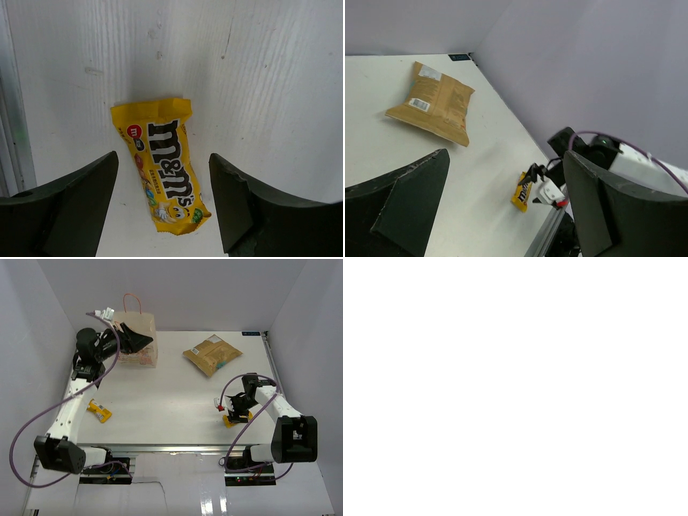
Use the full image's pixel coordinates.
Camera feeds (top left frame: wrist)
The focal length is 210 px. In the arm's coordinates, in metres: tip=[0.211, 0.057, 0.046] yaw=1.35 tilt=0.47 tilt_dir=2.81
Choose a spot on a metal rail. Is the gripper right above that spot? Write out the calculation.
Metal rail: at (13, 133)
Going straight down, the gripper lands at: (162, 148)
Gap right in the image ≈ -0.128 m
Gap up in the image ≈ 0.000 m
Image right, in the arm's axes = (cos(yaw), sin(yaw)) = (cos(1.35), sin(1.35)) = (0.219, 0.976)
Image up, in the arm's axes = (-sin(yaw), cos(yaw)) = (-0.976, 0.219)
Move = gap right × image right + gap up × image up = -0.128 × (0.219, 0.976) + 0.000 × (-0.976, 0.219) = (-0.028, -0.125) m
Goal = tip + move = (0.211, 0.057) + (-0.028, -0.125) = (0.183, -0.068) m
Length of the move = √((-0.028)² + (-0.125)²) = 0.128 m
Lined up (within 0.02 m)? 0.128 ≥ 0.02, so no
